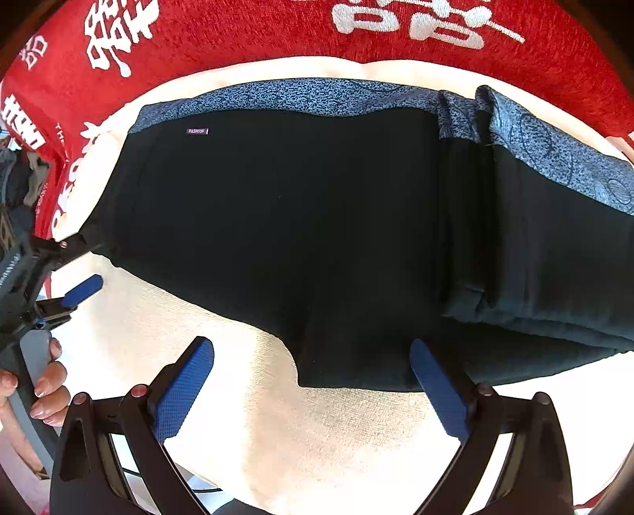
measured depth of the surface at (408, 264): 10.8 cm.
depth to the surface at (201, 434): 16.0 cm.
the surface at (211, 217) depth from viewpoint: 15.5 cm.
farther from camera (the surface at (158, 153) vs the surface at (275, 123)): The surface at (158, 153).
the surface at (365, 299) distance from viewpoint: 11.3 cm.
